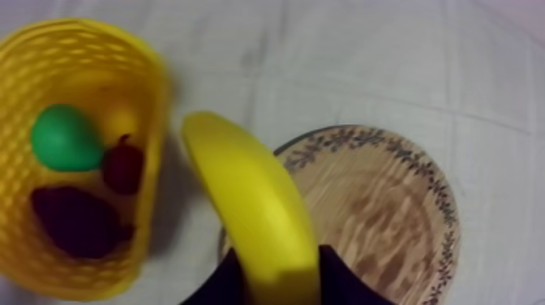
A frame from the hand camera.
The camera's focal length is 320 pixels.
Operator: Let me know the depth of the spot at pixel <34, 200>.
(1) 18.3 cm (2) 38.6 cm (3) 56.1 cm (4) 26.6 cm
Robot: (4)
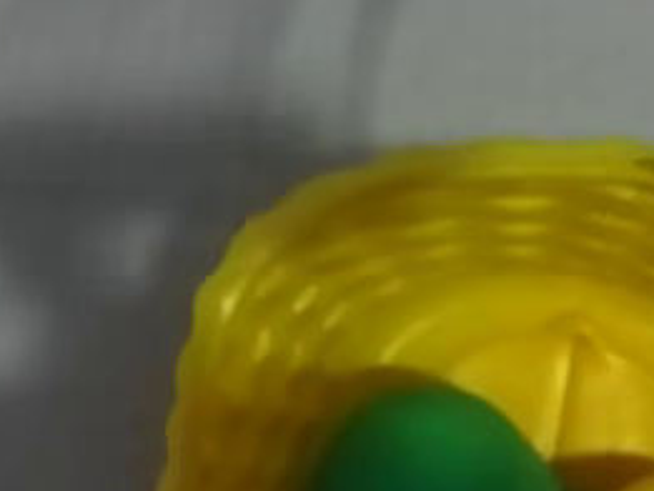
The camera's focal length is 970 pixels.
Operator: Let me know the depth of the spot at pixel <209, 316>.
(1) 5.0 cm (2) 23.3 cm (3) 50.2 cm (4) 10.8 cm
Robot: (2)
